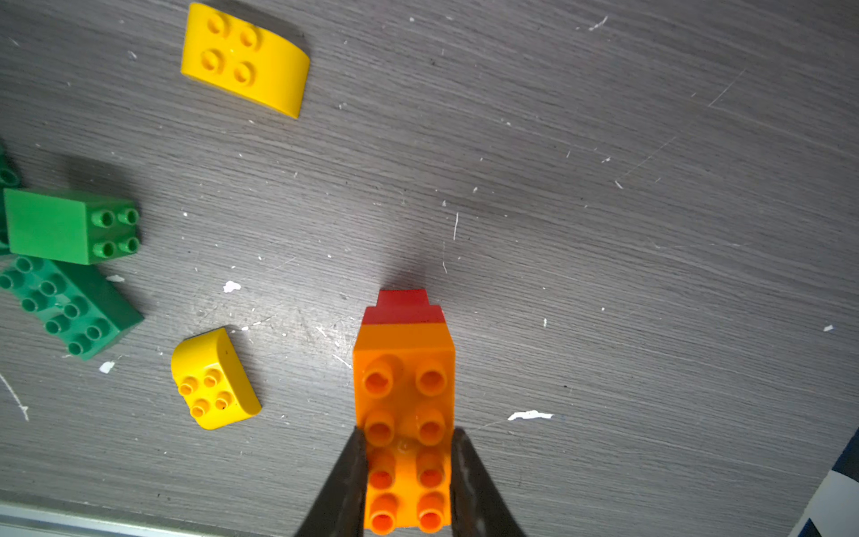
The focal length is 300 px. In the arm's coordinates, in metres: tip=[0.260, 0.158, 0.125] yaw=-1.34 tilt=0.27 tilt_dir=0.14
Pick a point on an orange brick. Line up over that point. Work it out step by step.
Orange brick: pixel (404, 385)
Spot straight below the gripper: (415, 442)
Gap right in the image ~ -0.003 m
Gap up in the image ~ 0.020 m
Image right, in the arm's axes = (cos(yaw), sin(yaw)) = (cos(-1.34), sin(-1.34)) = (0.229, -0.973)
Image up, in the arm's axes = (-sin(yaw), cos(yaw)) = (0.973, 0.229)
Move = gap right * image right + gap up * image up = -0.003 * (0.229, -0.973) + 0.020 * (0.973, 0.229) = (0.019, 0.007) m
Goal = tip + move = (0.260, 0.158) + (0.019, 0.007) = (0.279, 0.165) m
Length of the move = sqrt(0.019**2 + 0.007**2) = 0.02025 m
Lined up to begin with (within 0.02 m)? 0.02025 >= 0.02, so no
